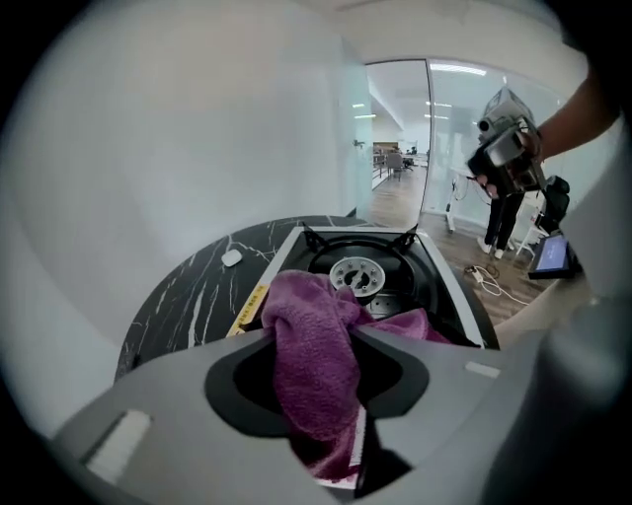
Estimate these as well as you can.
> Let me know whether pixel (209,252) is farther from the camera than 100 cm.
no
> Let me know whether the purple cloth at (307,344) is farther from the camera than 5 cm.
yes
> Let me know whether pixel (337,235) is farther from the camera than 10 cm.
yes
